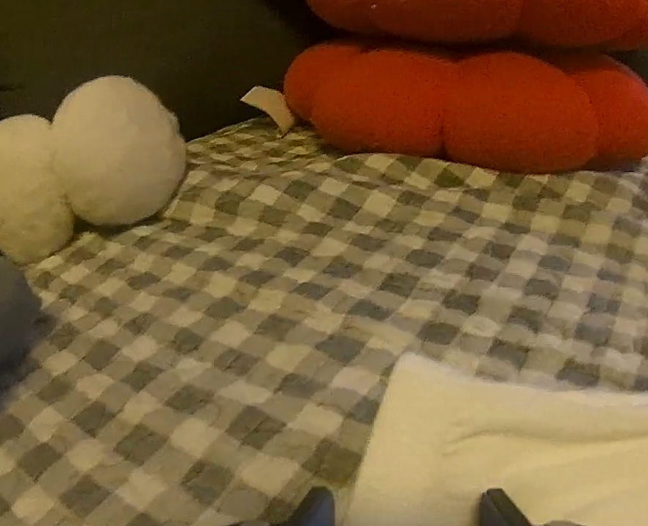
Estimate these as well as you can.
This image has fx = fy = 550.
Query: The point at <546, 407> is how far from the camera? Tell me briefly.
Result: Its depth is about 15.6 cm.
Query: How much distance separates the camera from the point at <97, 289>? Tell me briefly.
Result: It's 31.0 cm away.
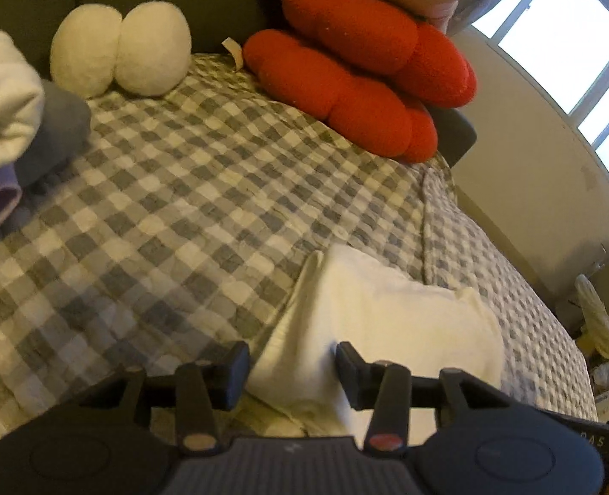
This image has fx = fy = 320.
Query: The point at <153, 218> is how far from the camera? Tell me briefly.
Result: Its depth is about 19.2 cm.
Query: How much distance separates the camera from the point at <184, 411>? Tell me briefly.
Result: It's 6.7 cm away.
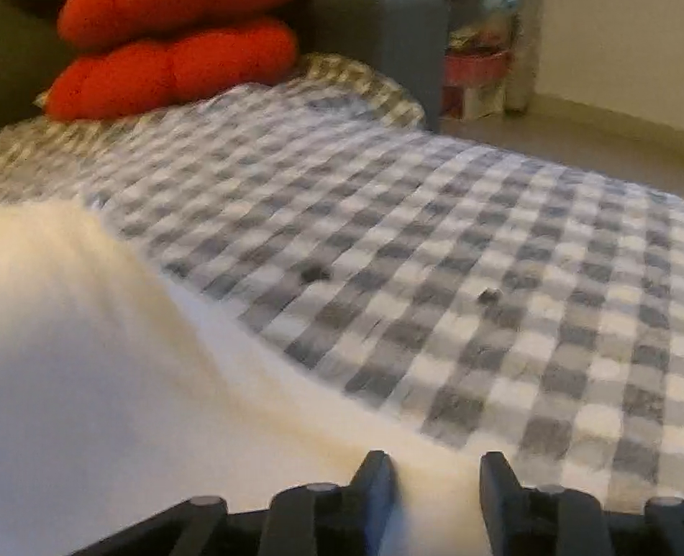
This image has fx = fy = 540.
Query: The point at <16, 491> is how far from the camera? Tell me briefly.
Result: Its depth is about 16.3 cm.
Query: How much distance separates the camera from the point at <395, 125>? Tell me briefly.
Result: It's 71.1 cm away.
